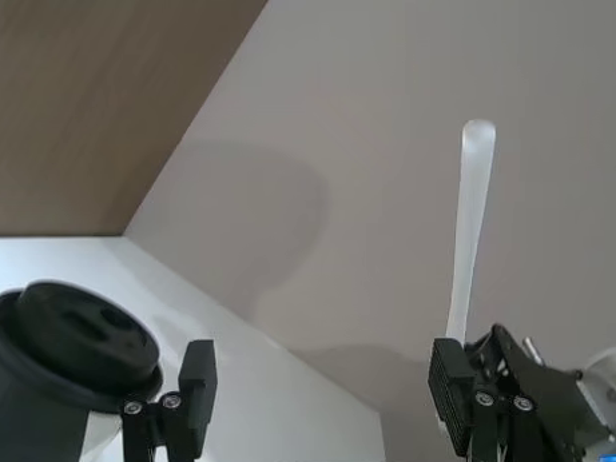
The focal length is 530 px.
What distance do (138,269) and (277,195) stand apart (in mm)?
234

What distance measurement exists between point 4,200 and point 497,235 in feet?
2.070

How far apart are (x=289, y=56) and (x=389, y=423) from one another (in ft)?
1.915

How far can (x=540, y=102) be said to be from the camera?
734 mm

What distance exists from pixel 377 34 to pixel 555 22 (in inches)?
9.45

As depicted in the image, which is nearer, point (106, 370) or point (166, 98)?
point (106, 370)

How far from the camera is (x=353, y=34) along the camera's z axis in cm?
77.5

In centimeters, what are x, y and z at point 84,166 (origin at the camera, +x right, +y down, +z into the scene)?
(-26.5, -7.7, 62.4)

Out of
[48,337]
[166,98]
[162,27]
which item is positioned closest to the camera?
[48,337]

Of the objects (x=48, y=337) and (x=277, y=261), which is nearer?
(x=48, y=337)

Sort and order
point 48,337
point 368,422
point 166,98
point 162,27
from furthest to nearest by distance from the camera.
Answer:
point 368,422 → point 166,98 → point 162,27 → point 48,337

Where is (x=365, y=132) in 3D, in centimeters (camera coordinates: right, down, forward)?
(8.5, -14.5, 78.6)

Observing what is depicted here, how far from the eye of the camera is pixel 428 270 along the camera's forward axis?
2.596 feet

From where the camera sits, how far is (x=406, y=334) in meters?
0.801

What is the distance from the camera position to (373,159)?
2.586 ft

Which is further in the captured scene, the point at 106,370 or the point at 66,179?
the point at 66,179

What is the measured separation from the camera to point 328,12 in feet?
2.556

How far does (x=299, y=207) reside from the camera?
31.81 inches

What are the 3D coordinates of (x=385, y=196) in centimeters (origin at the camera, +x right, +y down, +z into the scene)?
(11.6, -5.0, 79.0)

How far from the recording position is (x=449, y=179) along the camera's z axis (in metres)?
0.771

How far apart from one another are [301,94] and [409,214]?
24.2cm

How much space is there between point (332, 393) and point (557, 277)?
38.1 centimetres

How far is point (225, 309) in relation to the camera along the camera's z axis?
2.744 ft
